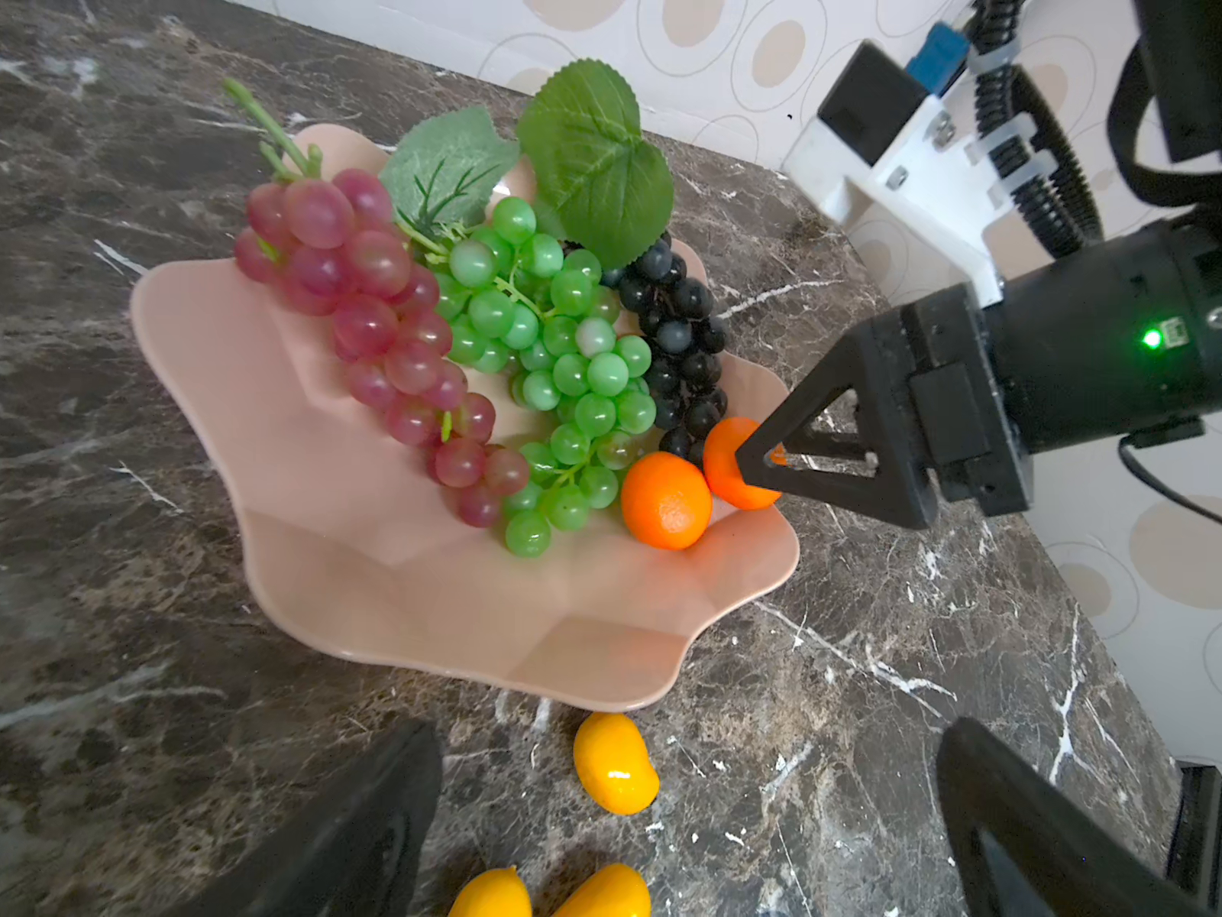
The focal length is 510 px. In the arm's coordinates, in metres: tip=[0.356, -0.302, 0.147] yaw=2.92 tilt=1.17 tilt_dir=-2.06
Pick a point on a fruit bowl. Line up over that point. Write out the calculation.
Fruit bowl: pixel (374, 578)
Where the gripper would land: (484, 808)
Offset right in the image ≈ -0.058 m
Offset up in the image ≈ 0.056 m
Image right, in the arm's axes = (cos(yaw), sin(yaw)) = (cos(2.92), sin(2.92)) = (-0.976, 0.220)
Image up, in the arm's axes = (-sin(yaw), cos(yaw)) = (-0.220, -0.976)
Move = offset right · image right + offset up · image up = -0.058 · (-0.976, 0.220) + 0.056 · (-0.220, -0.976) = (0.044, -0.067) m
Goal = tip + move = (0.356, -0.302) + (0.044, -0.067) = (0.400, -0.369) m
Distance to move = √(0.044² + (-0.067)²) = 0.080 m
Already lined up (within 0.02 m)? 0.080 ≥ 0.02, so no
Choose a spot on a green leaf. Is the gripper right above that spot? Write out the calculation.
Green leaf: pixel (603, 176)
Where the gripper would land: (484, 808)
Offset right in the image ≈ -0.023 m (measured in the arm's xy plane; from this camera angle, the point appears right of the landing spot)
Offset up in the image ≈ 0.216 m
Image right, in the arm's axes = (cos(yaw), sin(yaw)) = (cos(2.92), sin(2.92)) = (-0.976, 0.220)
Image up, in the arm's axes = (-sin(yaw), cos(yaw)) = (-0.220, -0.976)
Move = offset right · image right + offset up · image up = -0.023 · (-0.976, 0.220) + 0.216 · (-0.220, -0.976) = (-0.025, -0.216) m
Goal = tip + move = (0.356, -0.302) + (-0.025, -0.216) = (0.331, -0.518) m
Distance to move = √((-0.025)² + (-0.216)²) = 0.217 m
Lined up (within 0.02 m)? 0.217 ≥ 0.02, so no
